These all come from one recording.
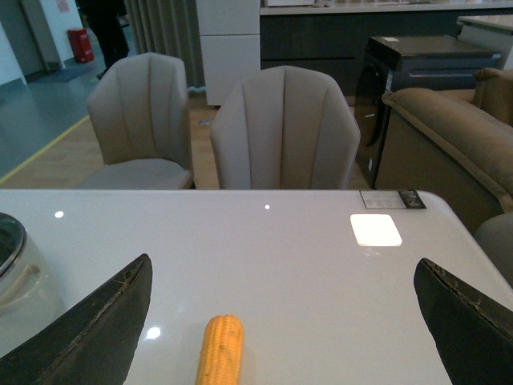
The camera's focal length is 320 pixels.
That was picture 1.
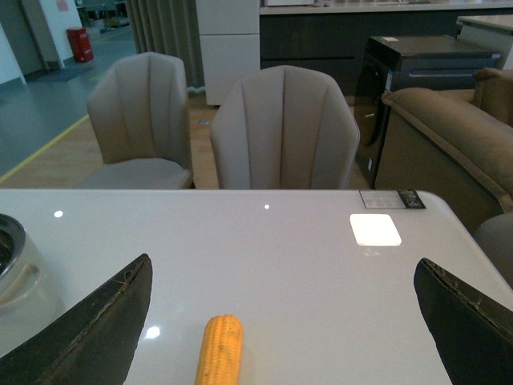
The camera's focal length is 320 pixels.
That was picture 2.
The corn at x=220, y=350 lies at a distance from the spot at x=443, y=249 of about 48.1 centimeters.
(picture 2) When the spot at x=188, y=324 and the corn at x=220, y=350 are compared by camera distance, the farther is the spot at x=188, y=324.
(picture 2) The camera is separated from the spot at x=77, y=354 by 6.5 centimeters.
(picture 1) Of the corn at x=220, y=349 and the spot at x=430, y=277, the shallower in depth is the spot at x=430, y=277.
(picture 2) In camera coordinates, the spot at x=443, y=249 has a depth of 61.7 centimeters.
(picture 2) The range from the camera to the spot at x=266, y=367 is 40.3 centimeters.
